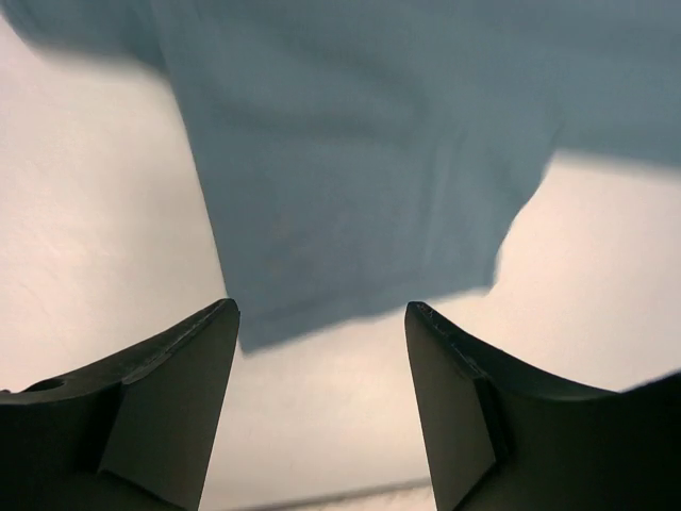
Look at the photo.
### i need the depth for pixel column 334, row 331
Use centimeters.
approx. 27.1 centimeters

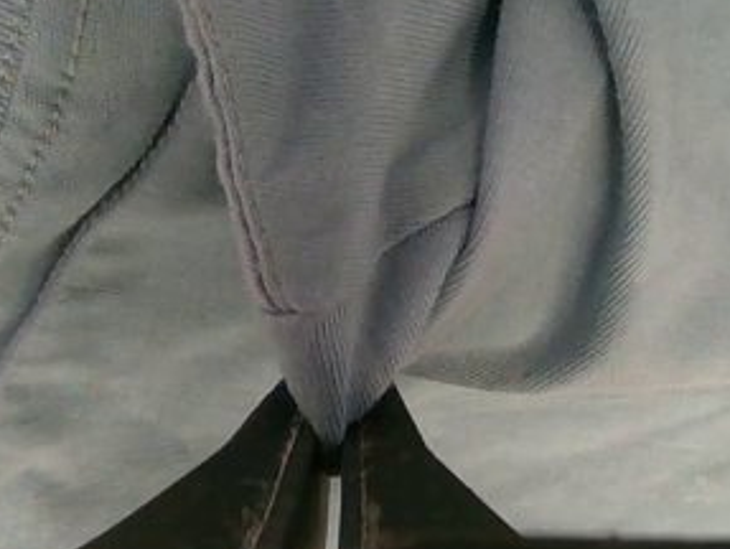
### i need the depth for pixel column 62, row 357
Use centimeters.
approx. 16.8 centimeters

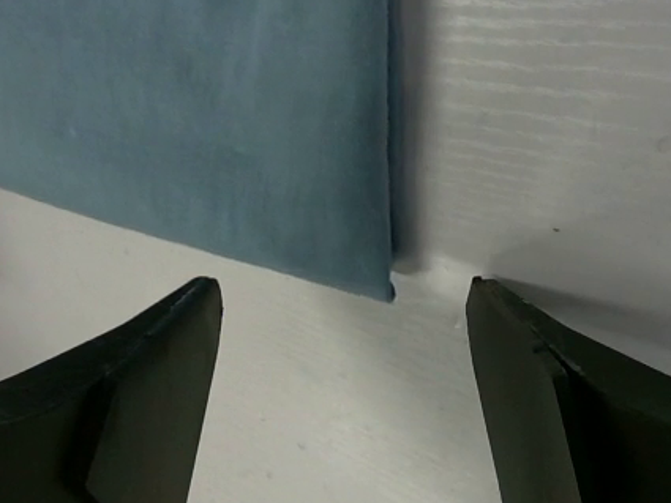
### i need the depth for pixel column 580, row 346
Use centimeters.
approx. 9.7 centimeters

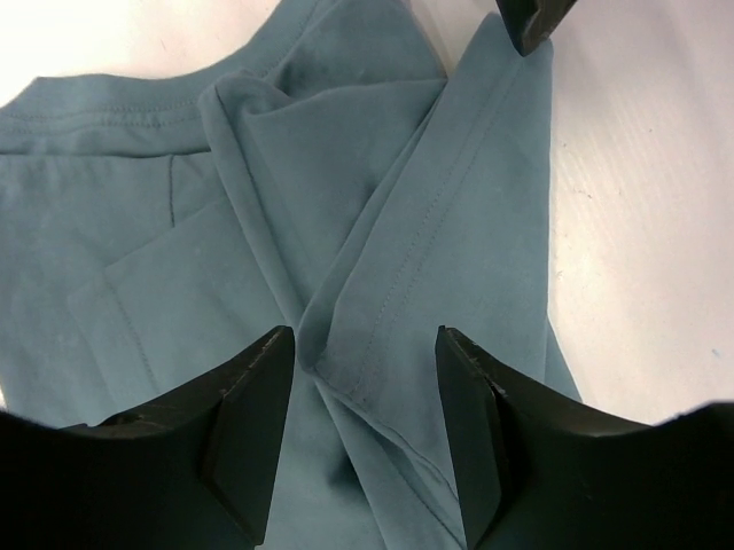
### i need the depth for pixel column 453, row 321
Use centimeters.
approx. 19.4 centimeters

